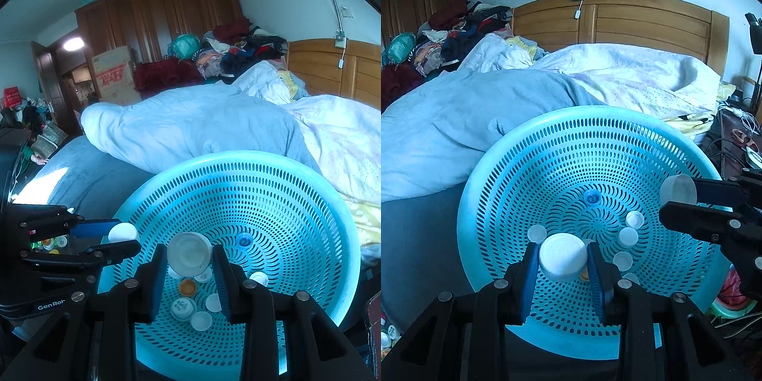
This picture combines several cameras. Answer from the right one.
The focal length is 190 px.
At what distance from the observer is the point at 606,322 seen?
0.207 ft

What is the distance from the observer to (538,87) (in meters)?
0.437

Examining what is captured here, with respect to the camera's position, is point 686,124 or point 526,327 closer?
point 526,327

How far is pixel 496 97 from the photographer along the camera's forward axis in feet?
1.446

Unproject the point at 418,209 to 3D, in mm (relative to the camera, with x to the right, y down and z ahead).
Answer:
(-373, 41, 347)

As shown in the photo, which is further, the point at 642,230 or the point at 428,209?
the point at 428,209

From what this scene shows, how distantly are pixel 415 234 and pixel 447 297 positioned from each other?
0.381m

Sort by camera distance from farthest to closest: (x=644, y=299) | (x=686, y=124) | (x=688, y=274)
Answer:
(x=686, y=124) → (x=688, y=274) → (x=644, y=299)

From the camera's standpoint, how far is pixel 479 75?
2.413 ft

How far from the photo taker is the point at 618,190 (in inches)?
13.66

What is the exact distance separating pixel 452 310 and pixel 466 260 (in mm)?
136

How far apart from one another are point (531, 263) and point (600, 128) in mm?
294

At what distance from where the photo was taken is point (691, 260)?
0.207 m

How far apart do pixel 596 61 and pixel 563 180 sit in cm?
52.2

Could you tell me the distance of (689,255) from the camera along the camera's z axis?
0.719 ft

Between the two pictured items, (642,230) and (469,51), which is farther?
(469,51)

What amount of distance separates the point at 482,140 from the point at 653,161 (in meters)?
0.346

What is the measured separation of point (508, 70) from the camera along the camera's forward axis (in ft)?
2.105

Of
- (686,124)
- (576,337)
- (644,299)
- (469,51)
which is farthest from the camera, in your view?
(469,51)

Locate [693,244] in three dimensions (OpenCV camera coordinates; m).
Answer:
(0.178, 0.075, 0.224)

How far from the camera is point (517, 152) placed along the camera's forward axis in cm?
29.3

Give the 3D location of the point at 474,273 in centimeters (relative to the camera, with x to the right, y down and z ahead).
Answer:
(-9.9, 8.5, 16.1)

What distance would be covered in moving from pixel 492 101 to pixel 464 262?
424 mm
